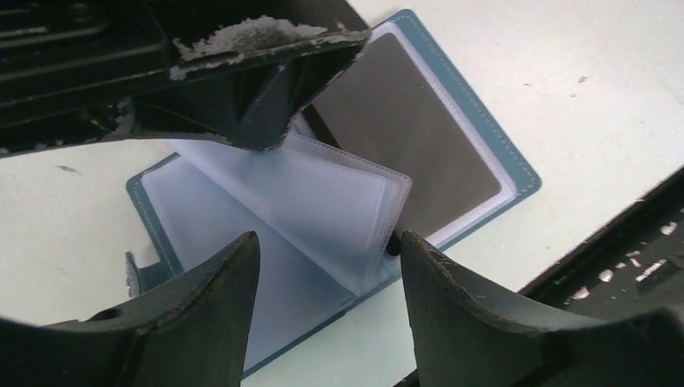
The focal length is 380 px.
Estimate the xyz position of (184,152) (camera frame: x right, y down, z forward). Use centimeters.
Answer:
(-7.2, -1.9, 17.2)

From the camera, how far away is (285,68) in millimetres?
114

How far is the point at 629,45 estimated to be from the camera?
179mm

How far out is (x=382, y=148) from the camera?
0.571 ft

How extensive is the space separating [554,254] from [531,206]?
0.02m

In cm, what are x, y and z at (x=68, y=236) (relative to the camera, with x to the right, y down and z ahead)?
(-13.0, 2.0, 17.6)

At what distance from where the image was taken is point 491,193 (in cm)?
16.9

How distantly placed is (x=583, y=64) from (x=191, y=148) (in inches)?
7.22

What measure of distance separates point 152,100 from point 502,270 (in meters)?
0.15

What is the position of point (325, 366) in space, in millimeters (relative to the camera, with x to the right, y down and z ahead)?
(-7, 73, 160)

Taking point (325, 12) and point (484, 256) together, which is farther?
point (484, 256)

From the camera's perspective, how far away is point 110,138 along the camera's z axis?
85mm

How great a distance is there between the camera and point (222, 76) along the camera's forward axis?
4.09 inches

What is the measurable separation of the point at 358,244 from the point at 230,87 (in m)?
0.08

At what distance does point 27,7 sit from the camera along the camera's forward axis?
2.38 inches

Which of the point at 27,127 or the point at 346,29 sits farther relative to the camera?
the point at 346,29

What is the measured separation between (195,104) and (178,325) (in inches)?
2.50

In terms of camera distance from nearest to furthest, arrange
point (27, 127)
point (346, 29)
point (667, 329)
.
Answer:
point (667, 329)
point (27, 127)
point (346, 29)

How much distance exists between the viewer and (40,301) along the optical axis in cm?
17.1

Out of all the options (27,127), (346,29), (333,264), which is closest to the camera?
(27,127)

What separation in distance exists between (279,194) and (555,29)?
15.1cm

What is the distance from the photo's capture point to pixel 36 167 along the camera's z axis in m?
0.18

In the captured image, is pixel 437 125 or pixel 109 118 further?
pixel 437 125
